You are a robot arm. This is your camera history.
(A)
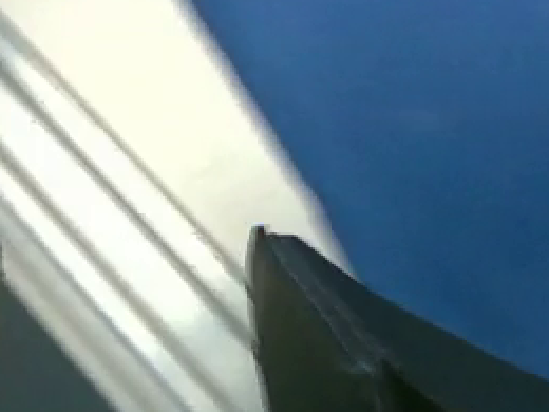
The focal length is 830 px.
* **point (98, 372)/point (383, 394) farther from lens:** Point (98, 372)
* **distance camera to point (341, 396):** 85 millimeters
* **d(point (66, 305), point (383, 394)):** 301 millimeters
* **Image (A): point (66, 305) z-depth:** 363 millimeters
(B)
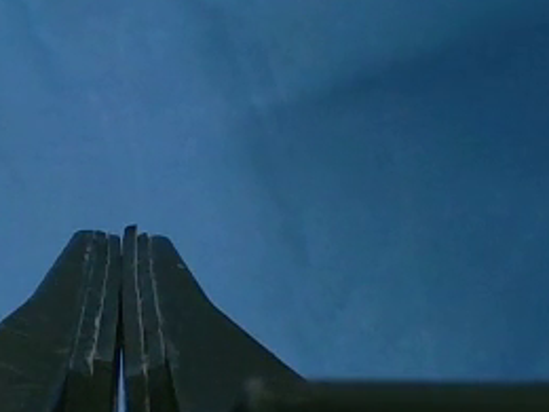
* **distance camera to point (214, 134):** 188 millimeters
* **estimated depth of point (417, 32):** 169 millimeters
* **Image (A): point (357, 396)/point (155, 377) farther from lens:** Point (155, 377)
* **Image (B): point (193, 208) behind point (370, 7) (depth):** 27 millimeters
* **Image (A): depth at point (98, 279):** 354 millimeters
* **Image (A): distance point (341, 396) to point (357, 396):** 4 millimeters
